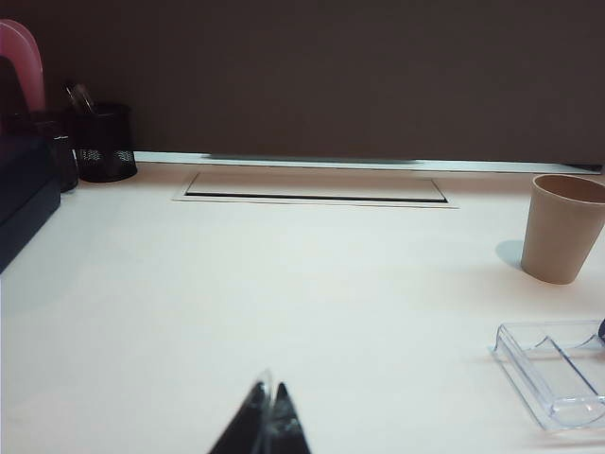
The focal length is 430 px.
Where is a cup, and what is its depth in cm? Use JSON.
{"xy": [561, 230], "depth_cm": 39.4}
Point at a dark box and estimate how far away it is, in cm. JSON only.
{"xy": [24, 189], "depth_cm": 44.5}
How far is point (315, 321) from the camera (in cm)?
36.2
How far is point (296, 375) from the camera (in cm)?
30.9
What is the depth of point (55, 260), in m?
0.432
